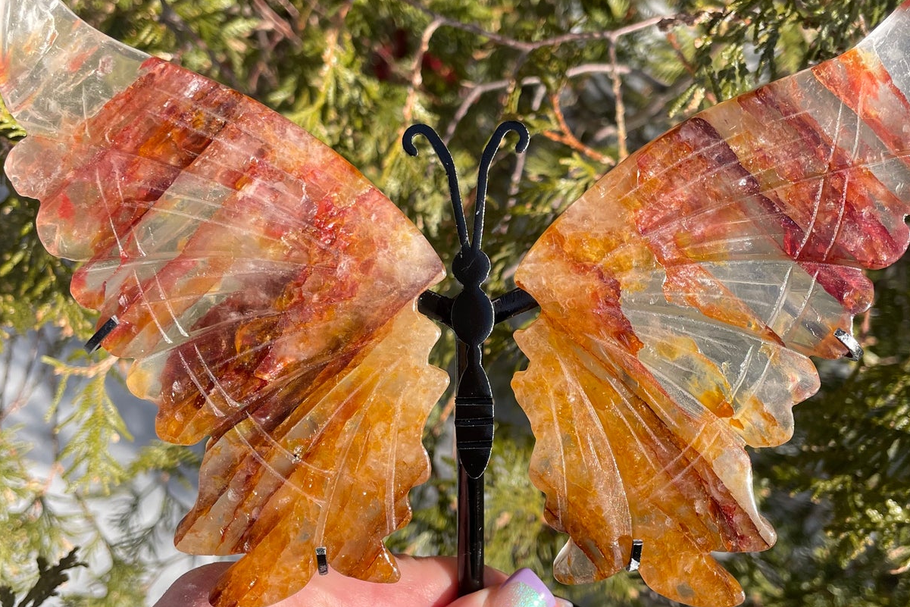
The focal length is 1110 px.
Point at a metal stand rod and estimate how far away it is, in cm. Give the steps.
Location: (469, 512)
Edge pixels: (461, 340), (475, 591)
Size in the image = sqrt((475 - 461)**2 + (591 - 340)**2) = 251 px
Actual size ~ 7.1 cm
Depth = focal length * actual size / size in the image = 1110 * 7.1 / 251 = 31.4 cm
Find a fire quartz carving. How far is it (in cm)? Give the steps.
Location: (342, 289)
Edge pixels: (72, 282), (867, 304)
Size in the image = sqrt((867 - 72)**2 + (304 - 282)**2) = 795 px
Actual size ~ 19.4 cm
Depth = focal length * actual size / size in the image = 1110 * 19.4 / 795 = 27.1 cm
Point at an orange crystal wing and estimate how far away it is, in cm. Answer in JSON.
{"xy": [228, 289], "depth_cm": 27.2}
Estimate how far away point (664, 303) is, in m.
0.27
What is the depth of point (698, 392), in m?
0.27
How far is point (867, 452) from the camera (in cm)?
41.7
